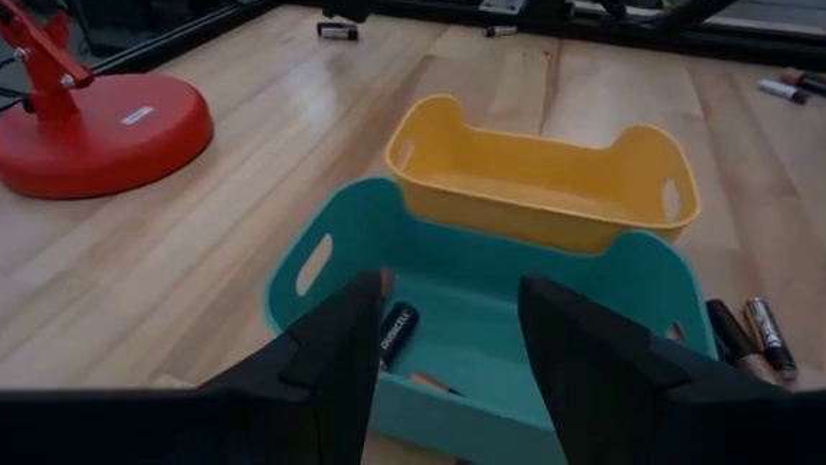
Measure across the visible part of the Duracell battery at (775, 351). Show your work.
Real span ≈ 4.3 cm
Edges: (751, 298), (789, 381)
Apparent span = √((789 - 751)² + (381 - 298)²) = 91 px
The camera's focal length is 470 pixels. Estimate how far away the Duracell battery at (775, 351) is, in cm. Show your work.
Distance = focal length · real span / apparent span = 470 · 4.3 / 91 = 22.2 cm
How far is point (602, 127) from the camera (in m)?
0.397
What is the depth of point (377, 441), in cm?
18.8
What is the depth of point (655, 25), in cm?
53.7
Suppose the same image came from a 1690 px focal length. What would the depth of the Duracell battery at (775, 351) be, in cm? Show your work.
Distance = focal length · real span / apparent span = 1690 · 4.3 / 91 = 79.9 cm
